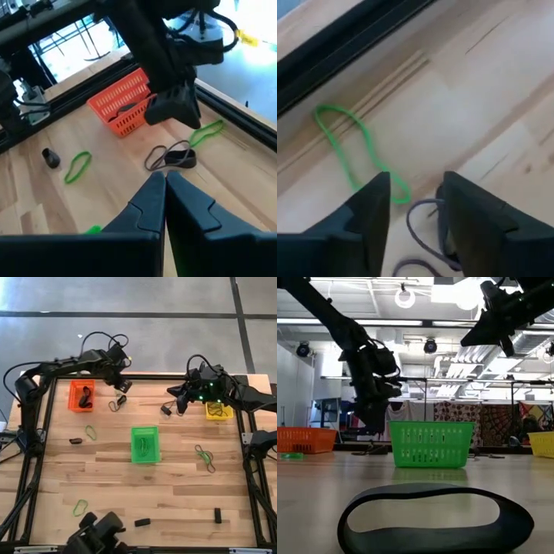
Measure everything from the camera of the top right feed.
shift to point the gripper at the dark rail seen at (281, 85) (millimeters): 71 left, 38 up
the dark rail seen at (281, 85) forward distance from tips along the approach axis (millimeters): 36
